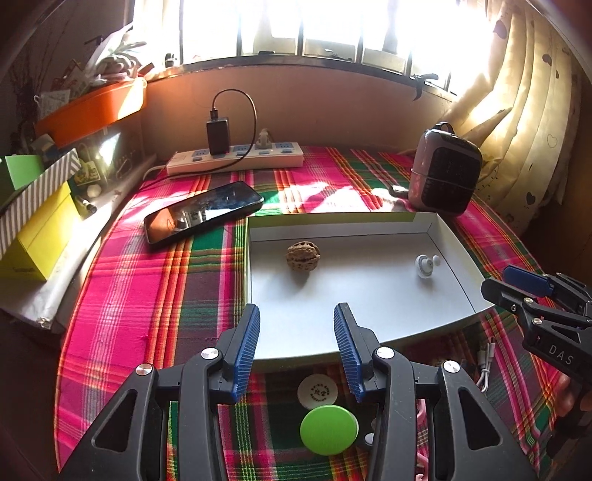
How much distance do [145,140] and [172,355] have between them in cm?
52.8

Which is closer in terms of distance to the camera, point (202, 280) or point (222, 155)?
point (202, 280)

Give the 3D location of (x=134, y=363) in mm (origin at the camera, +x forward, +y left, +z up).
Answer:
(142, 138, -95)

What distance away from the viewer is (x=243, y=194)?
302mm

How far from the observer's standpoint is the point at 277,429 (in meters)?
0.124

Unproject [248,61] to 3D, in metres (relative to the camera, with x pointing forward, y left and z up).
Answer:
(0.364, 0.105, 0.419)

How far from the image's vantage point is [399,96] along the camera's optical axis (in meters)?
0.428

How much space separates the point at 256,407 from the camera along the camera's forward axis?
13.5cm

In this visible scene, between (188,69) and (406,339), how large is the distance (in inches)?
24.24

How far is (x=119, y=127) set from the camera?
309 millimetres

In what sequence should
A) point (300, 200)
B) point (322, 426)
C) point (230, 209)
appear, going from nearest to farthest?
point (322, 426) < point (230, 209) < point (300, 200)

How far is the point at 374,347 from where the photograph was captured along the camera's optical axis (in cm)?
8.2

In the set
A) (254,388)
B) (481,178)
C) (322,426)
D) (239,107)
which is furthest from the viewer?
(481,178)

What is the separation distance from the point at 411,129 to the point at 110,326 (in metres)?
0.713

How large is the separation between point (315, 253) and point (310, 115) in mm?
411

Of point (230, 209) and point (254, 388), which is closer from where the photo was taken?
point (254, 388)

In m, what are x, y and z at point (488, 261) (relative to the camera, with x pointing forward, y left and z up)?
(0.253, -0.291, -0.015)

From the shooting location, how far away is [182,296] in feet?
0.642

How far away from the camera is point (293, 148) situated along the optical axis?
0.402m

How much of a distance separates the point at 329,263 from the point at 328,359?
0.110m

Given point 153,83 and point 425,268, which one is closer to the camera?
point 425,268

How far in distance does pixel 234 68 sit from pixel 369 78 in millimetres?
309

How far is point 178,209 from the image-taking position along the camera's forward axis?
273 millimetres
